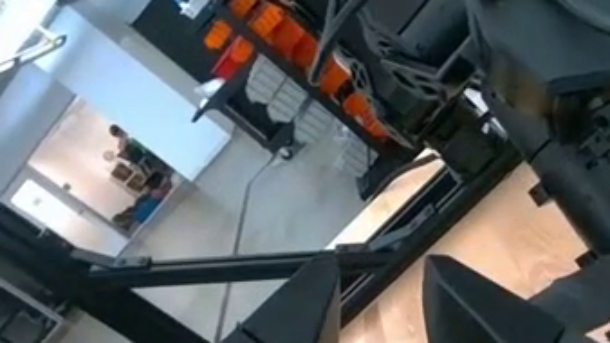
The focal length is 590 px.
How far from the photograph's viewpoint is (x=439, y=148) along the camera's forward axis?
0.551 meters

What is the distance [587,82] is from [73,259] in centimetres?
50.7

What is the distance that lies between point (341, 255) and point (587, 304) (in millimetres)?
379

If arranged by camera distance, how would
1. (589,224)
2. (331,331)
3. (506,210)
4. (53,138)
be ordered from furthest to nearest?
(53,138) > (506,210) > (589,224) > (331,331)

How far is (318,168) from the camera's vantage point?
3.923 meters

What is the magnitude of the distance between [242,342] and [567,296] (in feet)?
0.590

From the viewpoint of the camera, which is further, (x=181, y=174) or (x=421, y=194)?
(x=181, y=174)

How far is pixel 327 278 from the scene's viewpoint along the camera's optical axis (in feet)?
0.301

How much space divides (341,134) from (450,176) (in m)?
2.277

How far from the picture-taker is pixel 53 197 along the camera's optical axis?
5.041 meters

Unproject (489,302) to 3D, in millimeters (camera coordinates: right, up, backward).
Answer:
(26, -18, -81)

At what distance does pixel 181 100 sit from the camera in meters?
5.103

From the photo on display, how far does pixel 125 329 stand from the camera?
0.603 metres

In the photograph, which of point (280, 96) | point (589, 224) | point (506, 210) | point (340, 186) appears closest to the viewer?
point (589, 224)

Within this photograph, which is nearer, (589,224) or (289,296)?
(289,296)

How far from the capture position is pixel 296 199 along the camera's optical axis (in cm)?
388.7

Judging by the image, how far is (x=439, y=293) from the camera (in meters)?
0.092

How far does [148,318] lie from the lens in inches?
23.91

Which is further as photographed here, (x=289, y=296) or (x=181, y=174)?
(x=181, y=174)

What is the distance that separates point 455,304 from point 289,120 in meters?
2.719

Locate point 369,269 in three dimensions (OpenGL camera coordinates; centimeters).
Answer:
(6.5, -9.9, -58.7)

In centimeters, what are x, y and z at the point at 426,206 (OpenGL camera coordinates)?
(12.4, -3.6, -59.1)

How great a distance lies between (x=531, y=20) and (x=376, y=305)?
0.415m
